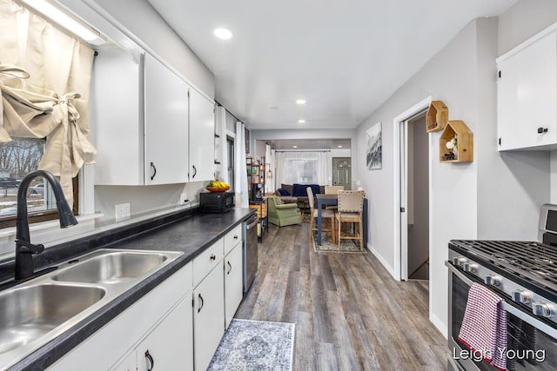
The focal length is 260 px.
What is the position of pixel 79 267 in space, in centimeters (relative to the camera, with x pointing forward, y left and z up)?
(124, 95, -39)

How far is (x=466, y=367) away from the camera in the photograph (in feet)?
4.50

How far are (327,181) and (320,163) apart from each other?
753mm

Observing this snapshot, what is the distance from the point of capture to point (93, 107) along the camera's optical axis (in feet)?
4.89

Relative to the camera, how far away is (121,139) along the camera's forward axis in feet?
4.94

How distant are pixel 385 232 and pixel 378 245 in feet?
1.55

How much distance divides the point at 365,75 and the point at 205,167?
202 cm

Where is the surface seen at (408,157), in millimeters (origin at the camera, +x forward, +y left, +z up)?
(3510, -1763, 377)

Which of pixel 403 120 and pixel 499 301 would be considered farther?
pixel 403 120

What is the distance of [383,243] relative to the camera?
3.89 metres

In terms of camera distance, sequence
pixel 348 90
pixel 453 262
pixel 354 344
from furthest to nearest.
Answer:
1. pixel 348 90
2. pixel 354 344
3. pixel 453 262

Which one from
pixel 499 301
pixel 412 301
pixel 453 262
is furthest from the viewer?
pixel 412 301

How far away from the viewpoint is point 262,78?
3.02m

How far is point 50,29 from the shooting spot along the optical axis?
125 cm

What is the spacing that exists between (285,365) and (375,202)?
10.4 ft

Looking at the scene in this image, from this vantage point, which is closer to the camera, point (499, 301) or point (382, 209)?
point (499, 301)

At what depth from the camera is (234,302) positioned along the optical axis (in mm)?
2344

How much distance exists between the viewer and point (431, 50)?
2.27 m

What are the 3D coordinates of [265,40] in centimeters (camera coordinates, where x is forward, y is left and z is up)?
(216, 11, 121)

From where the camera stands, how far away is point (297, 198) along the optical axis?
8.98 m

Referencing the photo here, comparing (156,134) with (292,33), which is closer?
(156,134)

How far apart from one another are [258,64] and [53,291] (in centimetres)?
240

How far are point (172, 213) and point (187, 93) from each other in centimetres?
104
